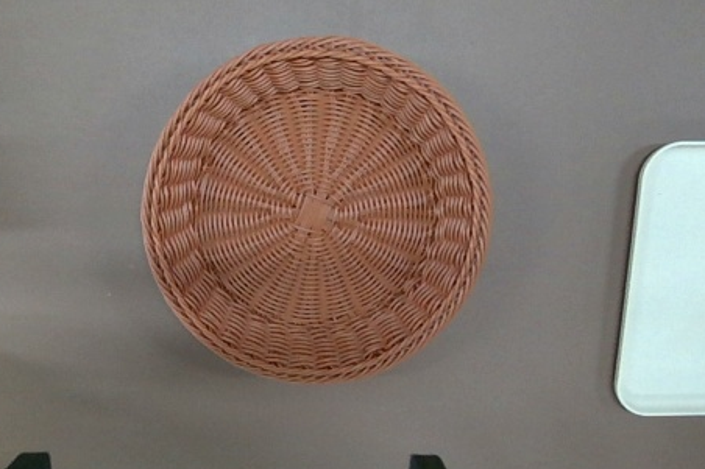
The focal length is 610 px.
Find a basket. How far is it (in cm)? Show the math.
Position in the image: (315, 211)
Edges: (142, 210), (488, 210)
Size in pixels = 488 - 142 = 346 px
Real size: about 28.9 cm
Depth = focal length * real size / size in pixels = 610 * 28.9 / 346 = 51.0 cm
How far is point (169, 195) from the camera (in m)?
0.52
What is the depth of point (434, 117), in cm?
49.8
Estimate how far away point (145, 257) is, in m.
0.57
